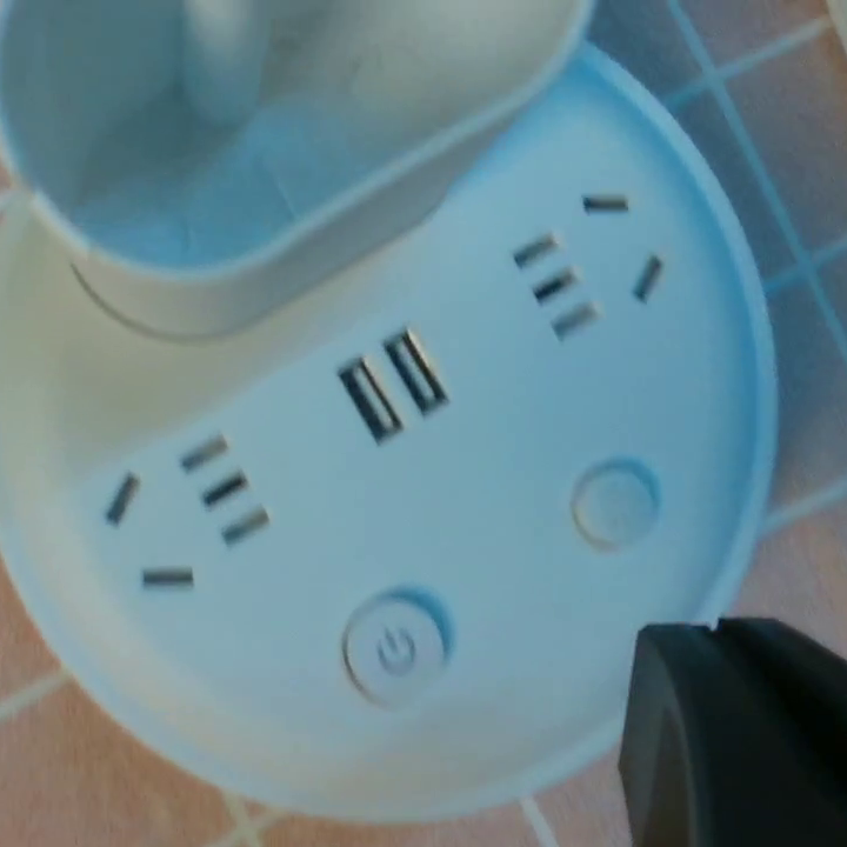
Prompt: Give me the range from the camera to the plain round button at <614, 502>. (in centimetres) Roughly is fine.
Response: 17 centimetres.

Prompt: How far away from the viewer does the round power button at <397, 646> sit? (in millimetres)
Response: 163 millimetres.

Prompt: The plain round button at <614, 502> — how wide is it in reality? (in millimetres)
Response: 14 millimetres.

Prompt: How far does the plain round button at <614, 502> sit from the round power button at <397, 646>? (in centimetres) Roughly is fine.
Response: 4 centimetres.

